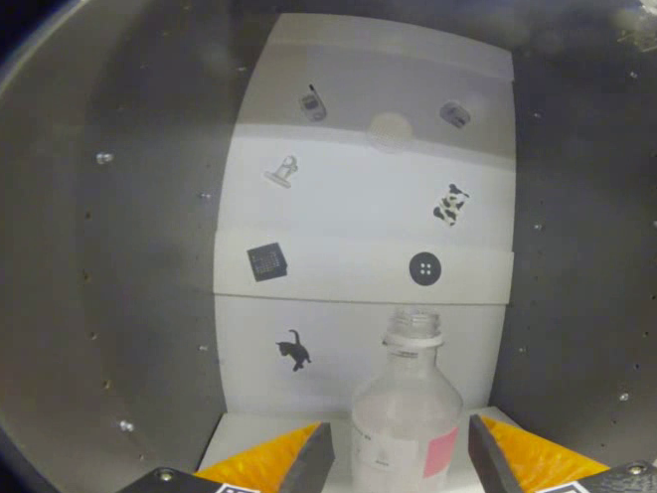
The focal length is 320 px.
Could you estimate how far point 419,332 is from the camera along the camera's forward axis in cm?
14.8

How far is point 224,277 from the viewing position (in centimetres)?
35.4

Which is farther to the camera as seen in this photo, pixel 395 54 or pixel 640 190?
pixel 395 54

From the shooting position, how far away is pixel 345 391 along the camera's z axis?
0.360 m

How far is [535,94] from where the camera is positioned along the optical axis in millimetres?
320

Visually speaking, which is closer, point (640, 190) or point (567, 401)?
point (640, 190)

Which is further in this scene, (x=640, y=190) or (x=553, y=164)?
(x=553, y=164)

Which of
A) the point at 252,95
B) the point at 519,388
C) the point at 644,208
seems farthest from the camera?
the point at 252,95

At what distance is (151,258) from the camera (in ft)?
0.693

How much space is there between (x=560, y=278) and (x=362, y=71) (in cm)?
39.0

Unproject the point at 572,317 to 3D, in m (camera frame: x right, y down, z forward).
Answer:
(0.243, 0.081, 0.244)

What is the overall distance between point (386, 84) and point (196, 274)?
0.351m

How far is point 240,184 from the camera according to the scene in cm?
36.0

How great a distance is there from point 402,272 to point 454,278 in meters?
0.069

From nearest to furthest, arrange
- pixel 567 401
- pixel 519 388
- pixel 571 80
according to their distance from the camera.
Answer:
pixel 567 401
pixel 571 80
pixel 519 388

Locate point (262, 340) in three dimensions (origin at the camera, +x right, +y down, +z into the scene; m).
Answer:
(-0.082, 0.123, 0.357)

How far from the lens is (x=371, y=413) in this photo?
5.75 inches

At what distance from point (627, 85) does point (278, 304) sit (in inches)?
18.19

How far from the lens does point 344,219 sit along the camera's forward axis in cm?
36.5

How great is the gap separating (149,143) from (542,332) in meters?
0.427

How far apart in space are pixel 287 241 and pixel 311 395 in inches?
8.55

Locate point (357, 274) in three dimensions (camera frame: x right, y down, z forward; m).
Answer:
(0.033, 0.037, 0.362)

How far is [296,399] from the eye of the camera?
0.359 meters
